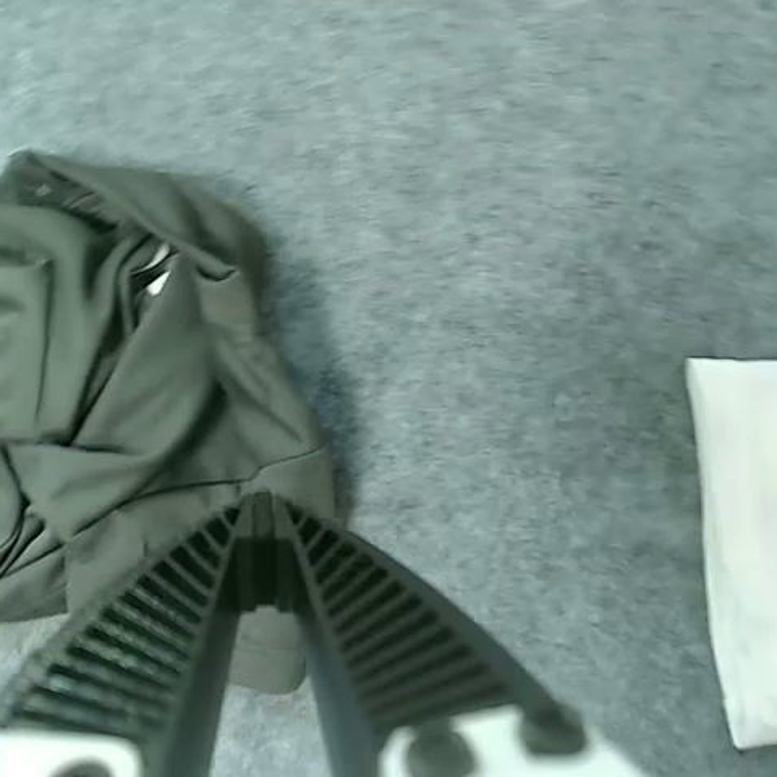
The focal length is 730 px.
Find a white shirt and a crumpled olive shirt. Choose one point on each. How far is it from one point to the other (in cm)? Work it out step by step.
White shirt: pixel (771, 552), depth ≈ 27.9 cm
Crumpled olive shirt: pixel (94, 390), depth ≈ 29.2 cm
Difference across the image ≈ 26.9 cm
Depth difference = 29.2 − 27.9 = 1.3 cm
Straight-line distance = √(difference across the image² + depth difference²) = √(26.9² + 1.3²) = 26.9 cm
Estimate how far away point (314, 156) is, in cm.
33.3
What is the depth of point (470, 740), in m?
0.07
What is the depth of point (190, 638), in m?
0.10
